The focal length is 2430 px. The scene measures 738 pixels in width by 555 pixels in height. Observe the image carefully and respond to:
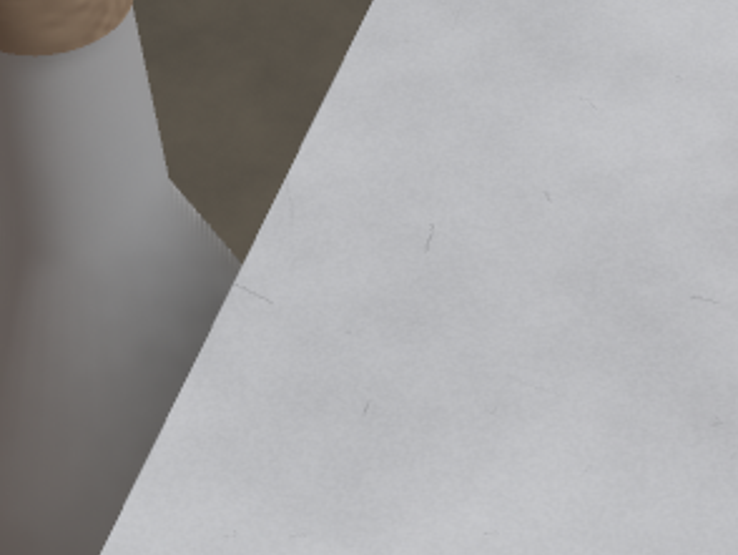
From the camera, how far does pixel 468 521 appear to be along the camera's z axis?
1.126ft

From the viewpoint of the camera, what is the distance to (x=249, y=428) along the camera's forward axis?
35.8 cm

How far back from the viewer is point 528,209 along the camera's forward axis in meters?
0.39

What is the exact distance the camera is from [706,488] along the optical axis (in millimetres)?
345
